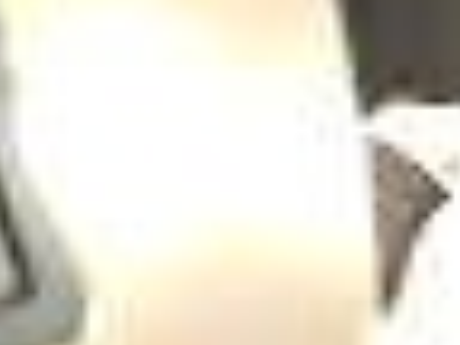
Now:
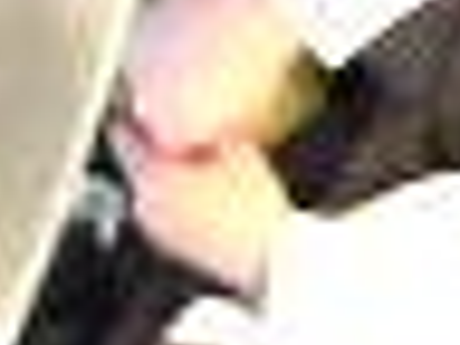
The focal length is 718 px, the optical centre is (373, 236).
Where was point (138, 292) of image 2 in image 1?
out of view
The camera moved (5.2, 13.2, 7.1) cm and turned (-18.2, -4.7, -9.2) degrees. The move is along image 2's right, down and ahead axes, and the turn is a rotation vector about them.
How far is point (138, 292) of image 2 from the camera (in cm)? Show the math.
Same point in image 1: out of view, so can't triangulate
Depth ≈ 44.3 cm
